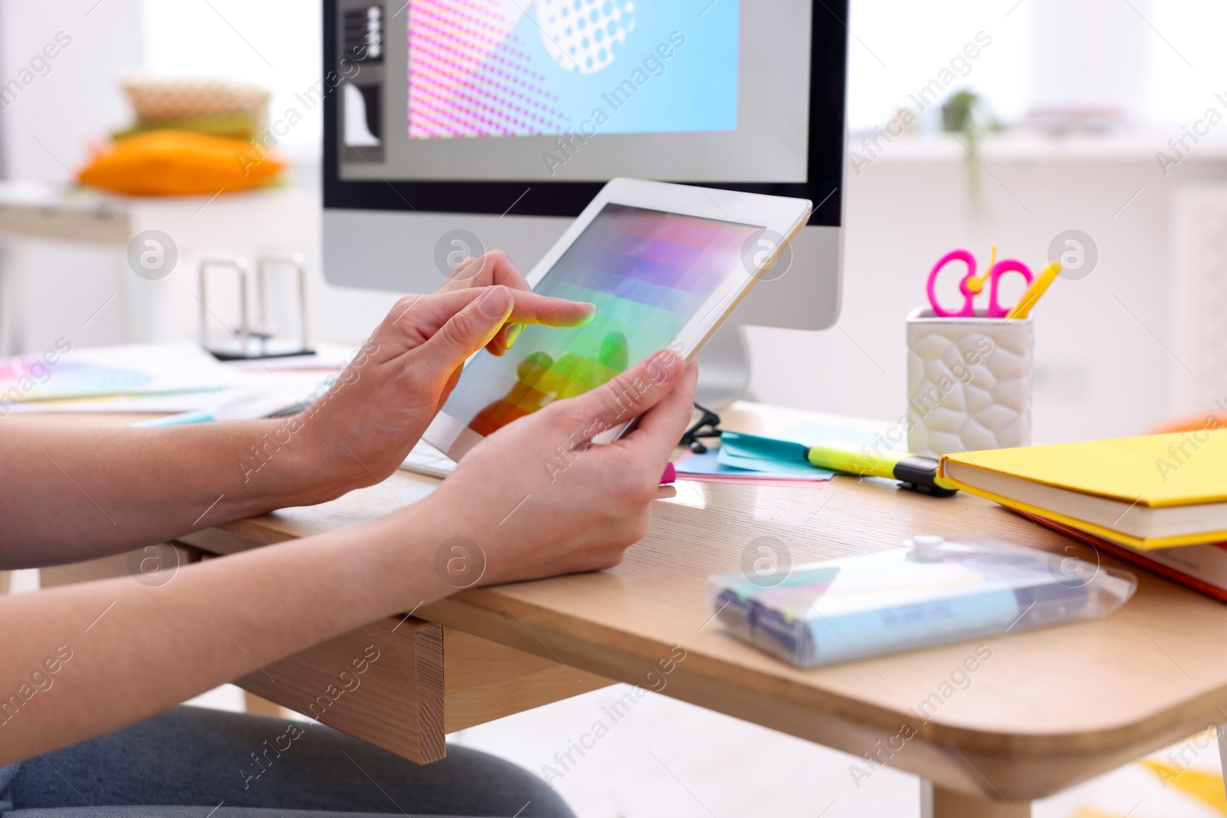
Input: Give your best guess for how wide the green highlighter at (840, 459) is.
a) 83 millimetres
b) 38 millimetres
c) 17 millimetres
d) 180 millimetres
Output: c)
Input: What's the distance between the plastic pencil case at (911, 597) and the green highlighter at (840, 459)?
a) 392 millimetres
b) 249 millimetres
c) 968 millimetres
d) 616 millimetres
Output: b)
Input: how long the plastic pencil case is?
a) 90 millimetres
b) 181 millimetres
Output: b)
Input: Say which is physically larger, the green highlighter at (840, 459) or the white tablet.
a) the white tablet
b) the green highlighter
Output: a)
